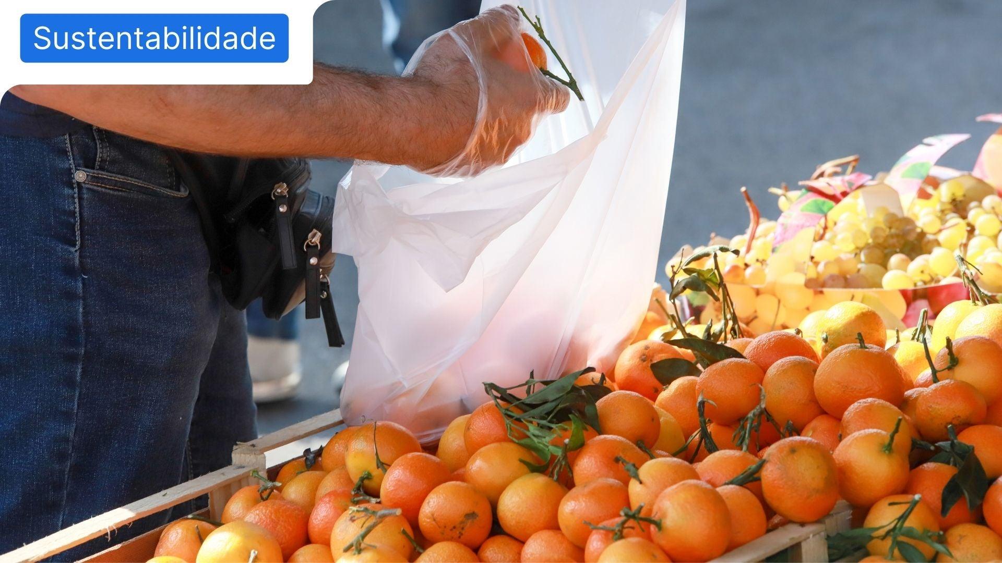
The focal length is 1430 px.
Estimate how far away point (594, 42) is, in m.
1.20
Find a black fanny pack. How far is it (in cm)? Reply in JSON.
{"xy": [265, 232], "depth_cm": 114.2}
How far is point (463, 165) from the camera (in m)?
1.08
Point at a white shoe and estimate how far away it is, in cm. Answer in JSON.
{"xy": [274, 368], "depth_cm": 210.9}
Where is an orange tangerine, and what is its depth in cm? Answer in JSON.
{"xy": [857, 378], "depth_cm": 97.7}
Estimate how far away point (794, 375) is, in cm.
100.4
